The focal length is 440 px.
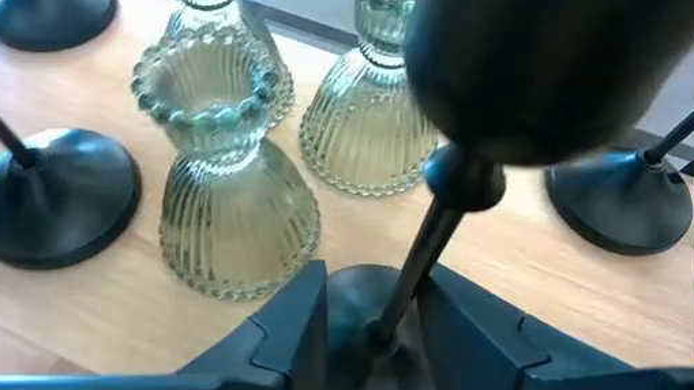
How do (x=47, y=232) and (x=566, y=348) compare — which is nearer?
(x=566, y=348)

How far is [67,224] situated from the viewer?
174mm

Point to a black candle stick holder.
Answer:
[443,232]

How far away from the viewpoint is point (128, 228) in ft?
0.62

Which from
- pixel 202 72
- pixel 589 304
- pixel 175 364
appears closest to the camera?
pixel 202 72

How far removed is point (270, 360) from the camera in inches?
2.37

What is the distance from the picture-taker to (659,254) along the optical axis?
20.3cm

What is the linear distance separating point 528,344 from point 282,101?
18.0cm

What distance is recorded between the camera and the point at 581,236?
206 mm

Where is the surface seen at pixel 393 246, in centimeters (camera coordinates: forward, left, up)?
(19.6, -2.0, -2.3)

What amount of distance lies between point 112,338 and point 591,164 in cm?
21.9

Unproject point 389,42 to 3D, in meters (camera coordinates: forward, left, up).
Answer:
(0.162, -0.015, 0.055)

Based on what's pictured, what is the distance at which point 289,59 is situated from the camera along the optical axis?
24.6 centimetres

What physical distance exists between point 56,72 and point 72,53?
0.01m

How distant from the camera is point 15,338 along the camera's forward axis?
0.534 feet

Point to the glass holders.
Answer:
(225,171)

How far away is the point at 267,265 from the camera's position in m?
0.17

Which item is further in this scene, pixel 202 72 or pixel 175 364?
pixel 175 364

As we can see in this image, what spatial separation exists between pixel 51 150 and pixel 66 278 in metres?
0.05
